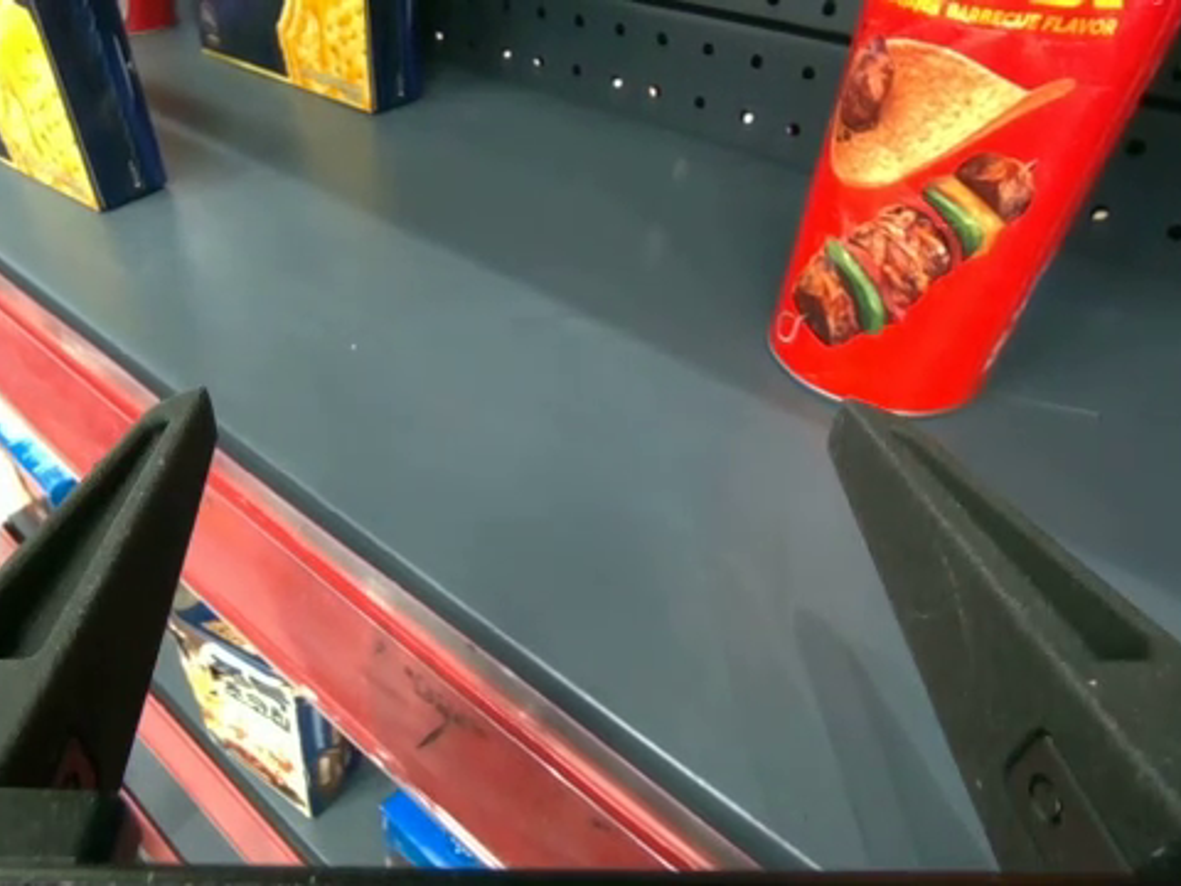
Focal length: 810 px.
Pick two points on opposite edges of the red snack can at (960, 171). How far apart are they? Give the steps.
Actual span ≈ 6.7 cm
Endpoints: (837, 103), (1065, 229)
Apparent span = √((1065 - 837)² + (229 - 103)²) = 260 px
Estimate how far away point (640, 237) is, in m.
0.349
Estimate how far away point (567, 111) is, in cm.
45.6
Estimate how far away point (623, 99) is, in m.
0.439
